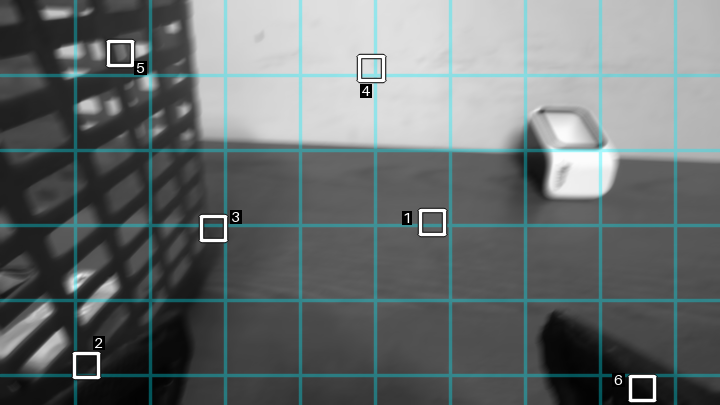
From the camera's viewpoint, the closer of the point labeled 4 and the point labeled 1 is the point labeled 1.
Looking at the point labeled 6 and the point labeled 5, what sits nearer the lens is the point labeled 6.
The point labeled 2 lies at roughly 6.8 cm from the camera.
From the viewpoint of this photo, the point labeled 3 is 41.2 cm away.
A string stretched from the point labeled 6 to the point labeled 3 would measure 41.3 cm.
